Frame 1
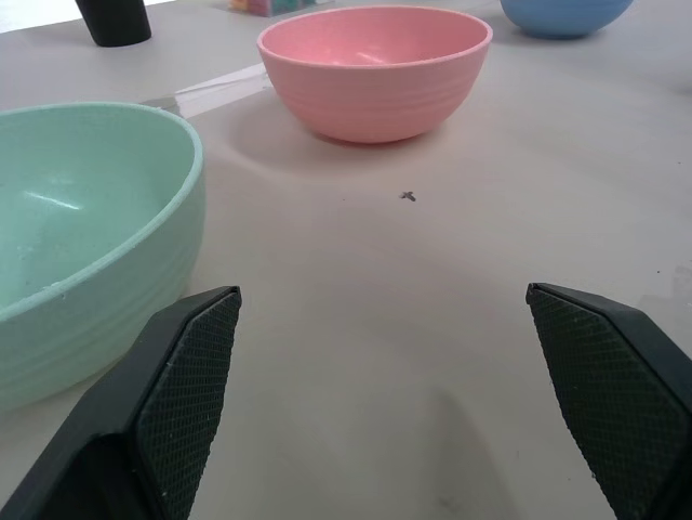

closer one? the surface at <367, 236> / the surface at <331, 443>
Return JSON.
{"answer": "surface at <331, 443>"}
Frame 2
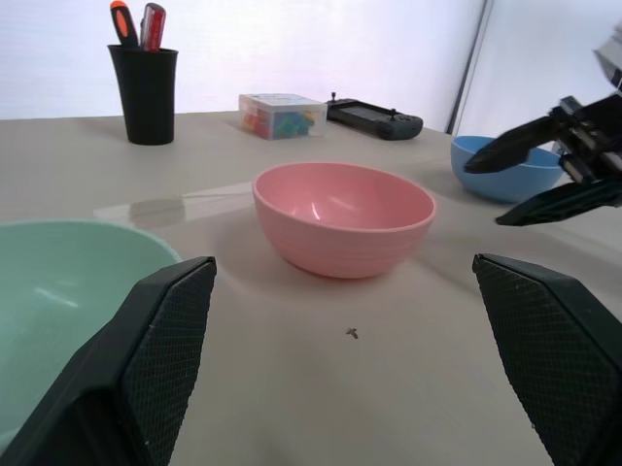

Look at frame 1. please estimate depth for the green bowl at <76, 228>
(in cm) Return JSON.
{"answer_cm": 19.7}
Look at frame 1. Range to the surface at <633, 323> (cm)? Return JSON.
{"answer_cm": 7.3}
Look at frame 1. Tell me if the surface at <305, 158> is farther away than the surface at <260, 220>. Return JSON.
{"answer": true}
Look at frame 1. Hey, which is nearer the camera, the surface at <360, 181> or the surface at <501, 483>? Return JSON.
{"answer": "surface at <501, 483>"}
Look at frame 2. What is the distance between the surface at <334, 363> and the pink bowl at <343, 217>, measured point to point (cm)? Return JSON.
{"answer_cm": 16.3}
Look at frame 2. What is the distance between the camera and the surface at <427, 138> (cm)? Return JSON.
{"answer_cm": 75.5}
